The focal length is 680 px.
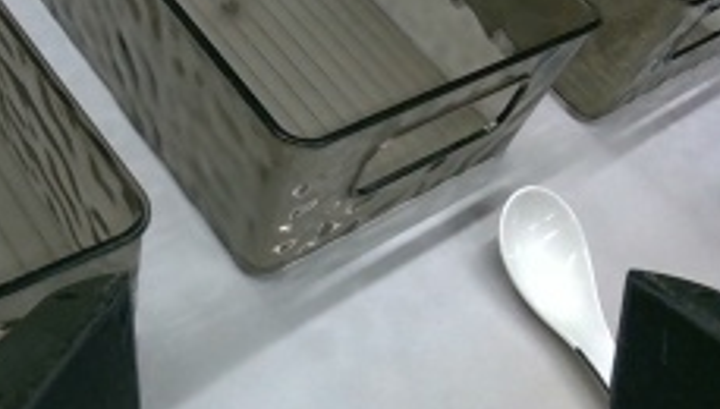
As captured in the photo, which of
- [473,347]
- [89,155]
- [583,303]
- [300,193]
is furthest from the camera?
[583,303]

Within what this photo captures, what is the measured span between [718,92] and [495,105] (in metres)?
0.20

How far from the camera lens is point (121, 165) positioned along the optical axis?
17.1 centimetres

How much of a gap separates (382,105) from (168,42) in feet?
0.40

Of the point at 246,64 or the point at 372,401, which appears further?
the point at 246,64

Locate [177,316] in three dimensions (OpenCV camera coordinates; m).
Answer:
(-0.064, 0.039, 0.232)

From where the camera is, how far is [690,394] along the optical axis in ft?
0.28

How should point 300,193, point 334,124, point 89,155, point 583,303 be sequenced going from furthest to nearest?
point 334,124 → point 583,303 → point 300,193 → point 89,155

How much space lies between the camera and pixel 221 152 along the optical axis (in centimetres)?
22.3

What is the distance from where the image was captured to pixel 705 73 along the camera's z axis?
0.42 meters

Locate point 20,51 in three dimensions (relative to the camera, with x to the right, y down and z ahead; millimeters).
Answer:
(-96, -43, 191)

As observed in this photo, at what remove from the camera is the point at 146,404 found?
211mm

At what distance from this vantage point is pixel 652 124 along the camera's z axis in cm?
37.5

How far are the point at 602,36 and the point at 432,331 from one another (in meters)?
0.17

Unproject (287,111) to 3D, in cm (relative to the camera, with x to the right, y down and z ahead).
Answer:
(-3.2, -4.0, 30.2)

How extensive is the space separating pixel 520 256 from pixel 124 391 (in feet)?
0.71

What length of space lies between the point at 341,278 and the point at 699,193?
203mm

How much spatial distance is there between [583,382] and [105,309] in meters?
0.22

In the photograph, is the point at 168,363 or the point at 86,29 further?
the point at 86,29

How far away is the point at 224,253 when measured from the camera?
253mm

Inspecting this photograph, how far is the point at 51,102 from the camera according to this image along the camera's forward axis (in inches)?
7.40

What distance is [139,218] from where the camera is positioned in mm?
162

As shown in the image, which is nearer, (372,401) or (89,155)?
(89,155)
